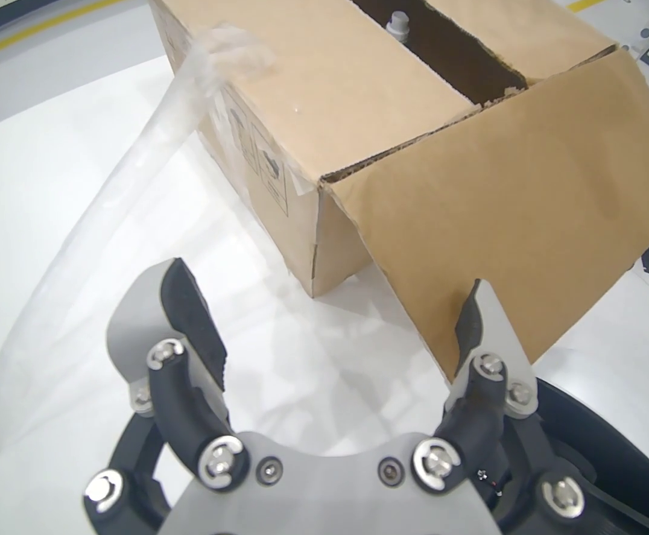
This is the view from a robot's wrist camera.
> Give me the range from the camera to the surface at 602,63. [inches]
7.4 in
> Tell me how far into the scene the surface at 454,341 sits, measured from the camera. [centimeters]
13.0 cm
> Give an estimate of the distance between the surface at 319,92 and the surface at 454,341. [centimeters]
14.4 cm
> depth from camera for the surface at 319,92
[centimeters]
15.3 cm
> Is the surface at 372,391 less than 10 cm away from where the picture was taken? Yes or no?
No
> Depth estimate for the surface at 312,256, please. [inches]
7.5 in
